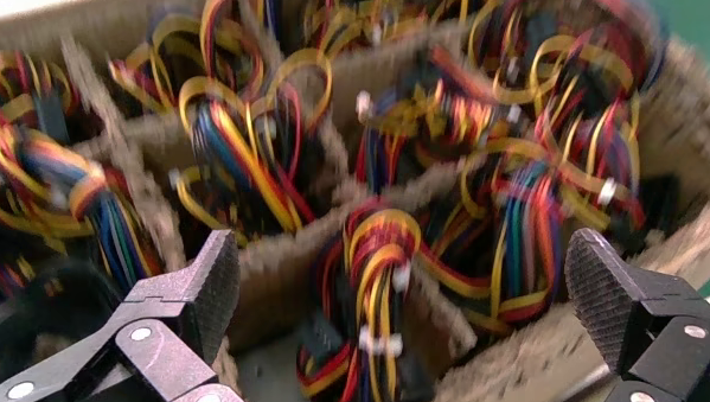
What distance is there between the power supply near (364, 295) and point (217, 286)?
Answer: 0.067 m
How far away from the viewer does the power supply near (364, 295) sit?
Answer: 0.182 m
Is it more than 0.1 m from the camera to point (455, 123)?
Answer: yes
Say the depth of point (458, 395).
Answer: 0.185 m
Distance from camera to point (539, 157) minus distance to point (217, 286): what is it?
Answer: 0.097 m
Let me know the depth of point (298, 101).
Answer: 0.249 m
